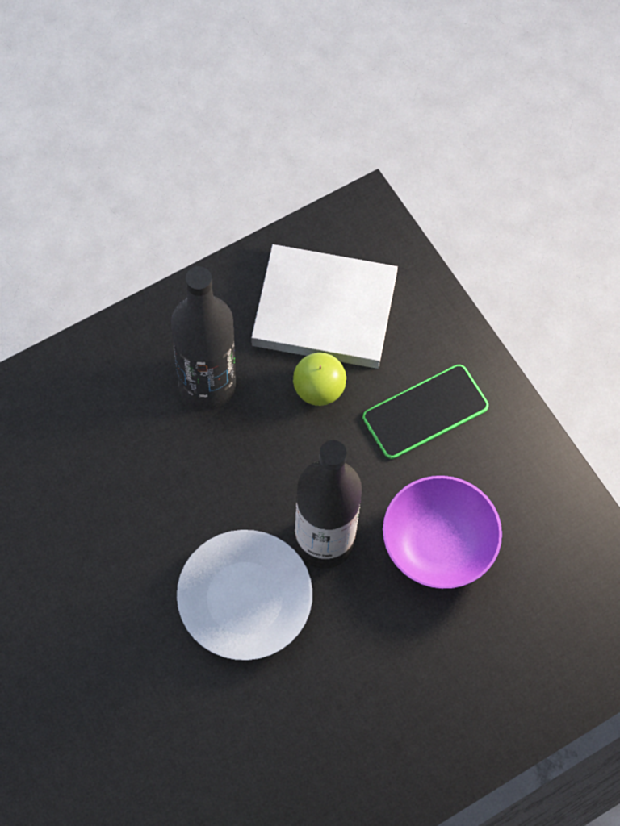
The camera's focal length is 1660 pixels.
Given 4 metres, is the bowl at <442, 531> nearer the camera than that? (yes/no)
Yes.
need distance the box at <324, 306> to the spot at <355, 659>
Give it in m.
0.48 metres.
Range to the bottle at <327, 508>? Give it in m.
1.93 metres.
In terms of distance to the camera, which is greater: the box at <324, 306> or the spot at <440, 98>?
The spot at <440, 98>.
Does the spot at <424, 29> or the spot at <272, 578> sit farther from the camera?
The spot at <424, 29>.
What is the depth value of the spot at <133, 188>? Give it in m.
3.24 metres.
